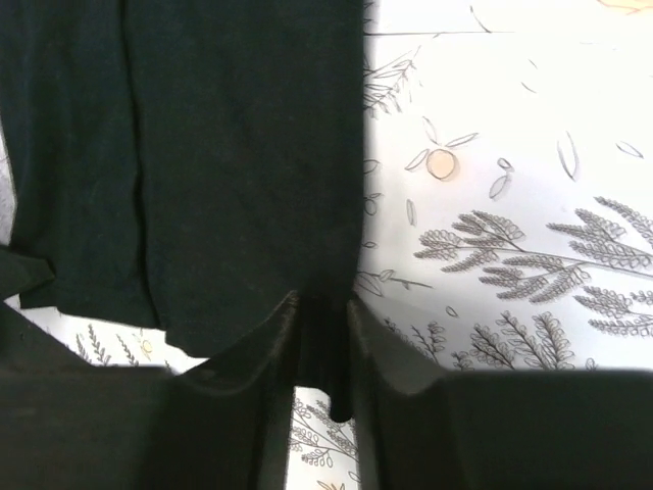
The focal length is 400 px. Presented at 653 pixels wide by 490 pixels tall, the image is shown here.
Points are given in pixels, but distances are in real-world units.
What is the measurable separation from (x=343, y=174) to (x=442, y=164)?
0.034m

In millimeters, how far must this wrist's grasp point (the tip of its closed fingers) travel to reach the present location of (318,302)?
4

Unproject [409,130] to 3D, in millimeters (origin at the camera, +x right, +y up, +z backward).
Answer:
(27, 39, -130)

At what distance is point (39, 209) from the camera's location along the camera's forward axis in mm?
236

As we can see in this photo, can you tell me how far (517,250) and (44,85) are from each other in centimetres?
24.6

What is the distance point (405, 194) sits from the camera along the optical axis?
0.442 ft

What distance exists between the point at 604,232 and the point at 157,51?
18.2cm

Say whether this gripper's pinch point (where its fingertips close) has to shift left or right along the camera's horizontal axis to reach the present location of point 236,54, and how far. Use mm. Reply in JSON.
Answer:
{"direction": "left", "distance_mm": 33}

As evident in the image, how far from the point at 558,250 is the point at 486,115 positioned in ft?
0.146

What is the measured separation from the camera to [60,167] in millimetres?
227

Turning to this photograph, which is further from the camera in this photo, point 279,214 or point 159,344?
point 159,344

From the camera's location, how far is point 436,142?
0.416 feet

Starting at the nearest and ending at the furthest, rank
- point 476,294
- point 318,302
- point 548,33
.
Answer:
point 548,33 < point 476,294 < point 318,302

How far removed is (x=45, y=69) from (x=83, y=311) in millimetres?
135

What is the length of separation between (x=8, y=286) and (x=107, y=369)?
25.2 centimetres

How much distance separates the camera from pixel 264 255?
0.531ft

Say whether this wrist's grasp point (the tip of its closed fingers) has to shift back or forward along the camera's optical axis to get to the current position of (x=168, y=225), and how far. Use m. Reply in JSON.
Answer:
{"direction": "forward", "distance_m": 0.038}

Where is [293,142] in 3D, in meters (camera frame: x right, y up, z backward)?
(-0.012, 0.039, -0.147)

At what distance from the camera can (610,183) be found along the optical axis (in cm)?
10.6

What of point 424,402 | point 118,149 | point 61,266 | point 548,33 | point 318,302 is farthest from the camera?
point 61,266

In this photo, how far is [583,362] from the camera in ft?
0.384

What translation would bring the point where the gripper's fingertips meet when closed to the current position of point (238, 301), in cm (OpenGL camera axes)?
(-3.7, -0.3, -2.3)

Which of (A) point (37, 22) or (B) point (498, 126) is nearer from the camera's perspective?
(B) point (498, 126)

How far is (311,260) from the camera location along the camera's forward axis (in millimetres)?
151

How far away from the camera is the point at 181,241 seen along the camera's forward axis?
0.183 m

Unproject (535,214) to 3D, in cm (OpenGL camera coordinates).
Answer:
(6.1, 1.0, -11.6)

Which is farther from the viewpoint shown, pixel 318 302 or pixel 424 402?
pixel 318 302
